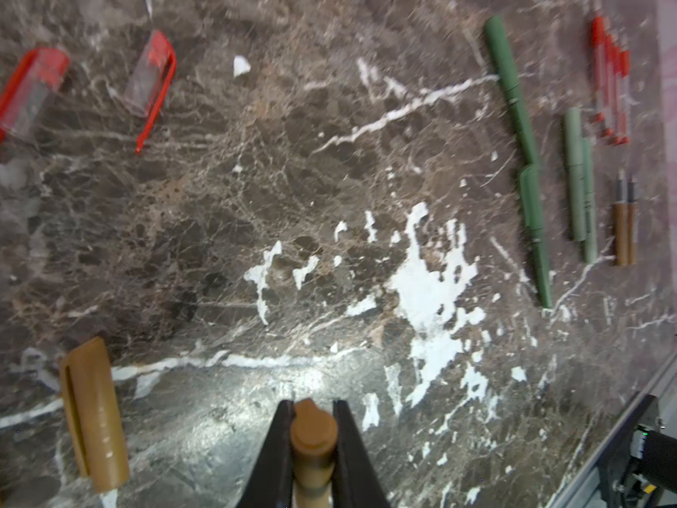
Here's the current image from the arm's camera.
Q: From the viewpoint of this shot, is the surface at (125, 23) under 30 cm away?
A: yes
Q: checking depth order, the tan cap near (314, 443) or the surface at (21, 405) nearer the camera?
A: In the comparison between the tan cap near (314, 443) and the surface at (21, 405), the closer to the camera is the tan cap near (314, 443).
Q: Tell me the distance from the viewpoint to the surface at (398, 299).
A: From the look of it, the surface at (398, 299) is 21.1 cm from the camera.
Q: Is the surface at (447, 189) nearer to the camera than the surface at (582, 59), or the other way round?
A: Of the surface at (582, 59) and the surface at (447, 189), the one in front from the camera's view is the surface at (447, 189).
